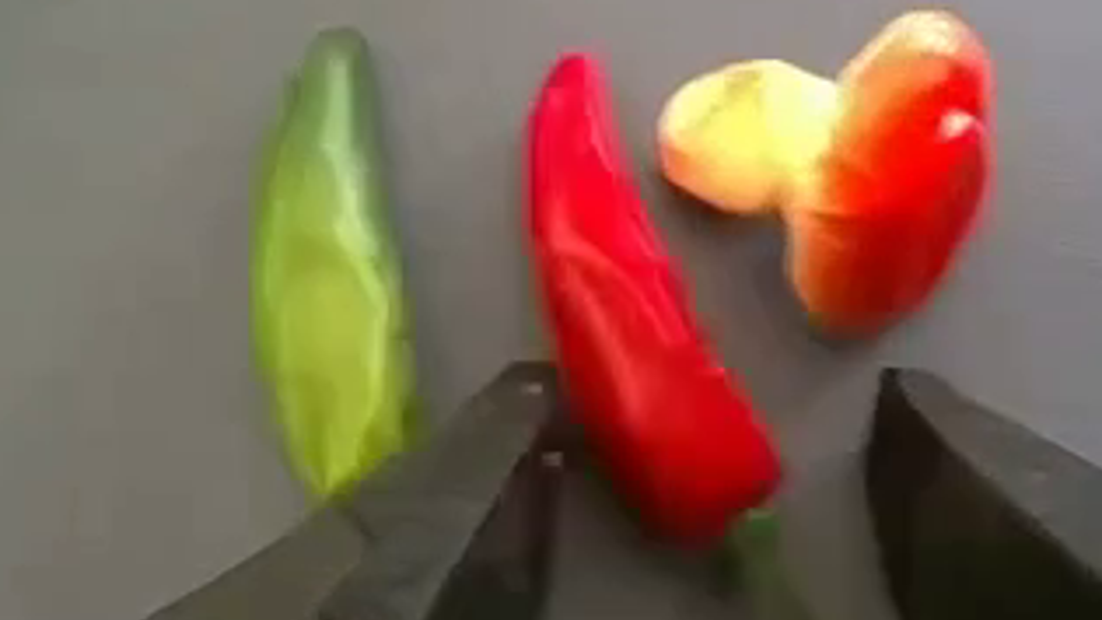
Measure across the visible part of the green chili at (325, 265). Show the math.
Real size ≈ 1.4 cm
Edge pixels: (248, 273), (402, 259)
Apparent size = √((402 - 248)² + (273 - 259)²) = 155 px
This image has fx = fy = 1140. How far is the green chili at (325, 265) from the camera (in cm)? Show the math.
Depth = focal length · real size / apparent size = 1140 · 1.4 / 155 = 10.3 cm
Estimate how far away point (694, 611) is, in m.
0.101
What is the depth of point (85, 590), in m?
0.101
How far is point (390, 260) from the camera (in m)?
0.107
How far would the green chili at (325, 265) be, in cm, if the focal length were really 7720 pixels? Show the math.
Depth = focal length · real size / apparent size = 7720 · 1.4 / 155 = 69.7 cm
